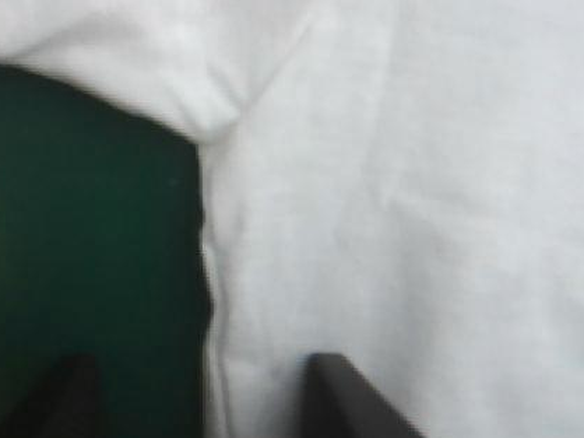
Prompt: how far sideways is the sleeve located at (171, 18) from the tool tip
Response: Left: 0.6 centimeters.

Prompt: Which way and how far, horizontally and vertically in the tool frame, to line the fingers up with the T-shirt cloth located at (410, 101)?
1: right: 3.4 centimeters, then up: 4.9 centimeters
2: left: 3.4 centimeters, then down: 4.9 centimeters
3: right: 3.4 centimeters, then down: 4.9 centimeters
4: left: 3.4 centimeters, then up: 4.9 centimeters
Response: 1: right: 3.4 centimeters, then up: 4.9 centimeters

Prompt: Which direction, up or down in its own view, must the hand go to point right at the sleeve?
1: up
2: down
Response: 1: up

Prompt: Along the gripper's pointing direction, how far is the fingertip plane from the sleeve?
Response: 1.2 centimeters.

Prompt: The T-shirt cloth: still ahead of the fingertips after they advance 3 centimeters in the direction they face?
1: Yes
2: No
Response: 2: No

